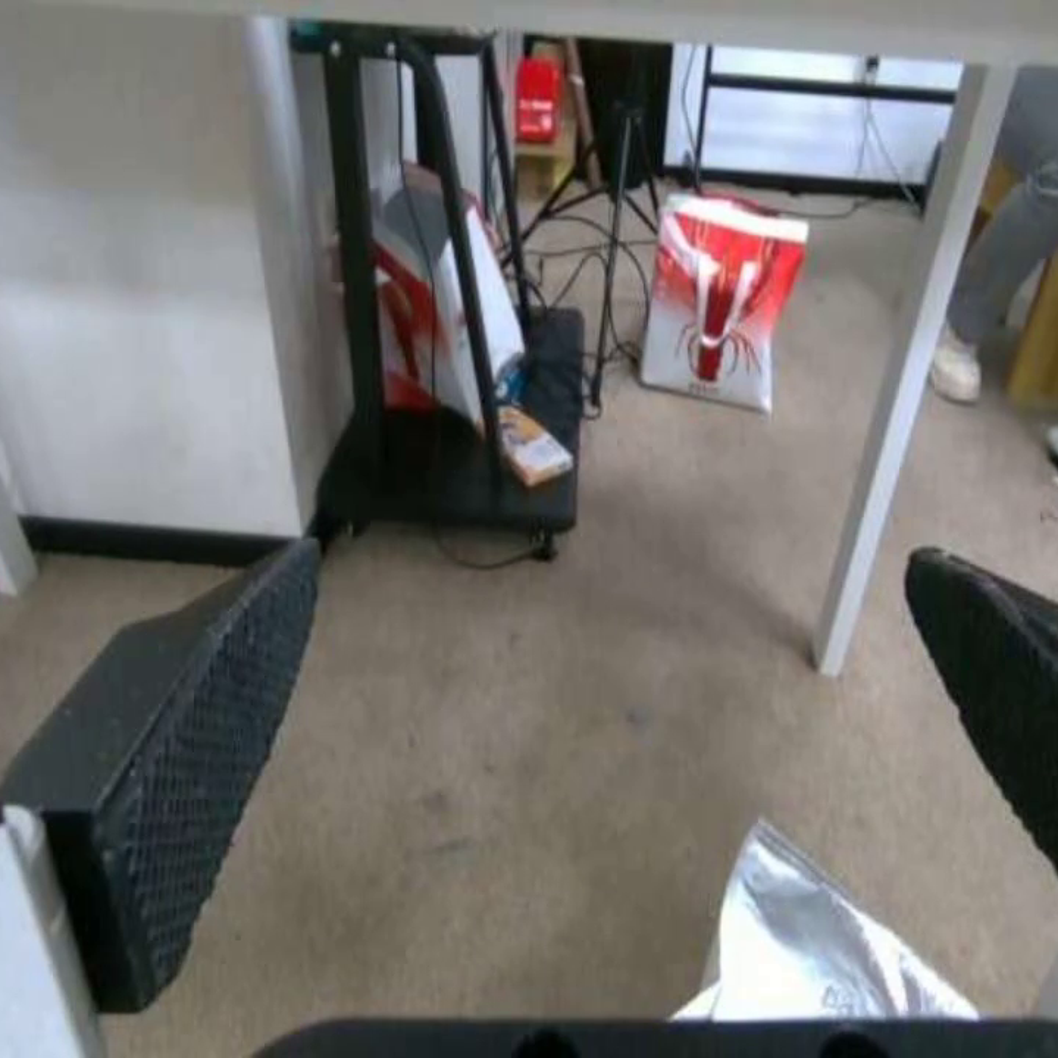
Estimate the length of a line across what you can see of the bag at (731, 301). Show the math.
Actual size: about 25.9 cm
Edge pixels: (653, 284), (778, 311)
Size in the image = sqrt((778 - 653)^2 + (311 - 284)^2) = 128 px
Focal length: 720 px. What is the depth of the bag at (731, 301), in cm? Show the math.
Depth = focal length * actual size / size in the image = 720 * 25.9 / 128 = 145.7 cm
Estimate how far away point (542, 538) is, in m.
1.202
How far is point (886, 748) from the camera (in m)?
0.948
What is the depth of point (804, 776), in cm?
91.3
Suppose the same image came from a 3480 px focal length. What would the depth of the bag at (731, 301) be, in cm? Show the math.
Depth = focal length * actual size / size in the image = 3480 * 25.9 / 128 = 704.2 cm
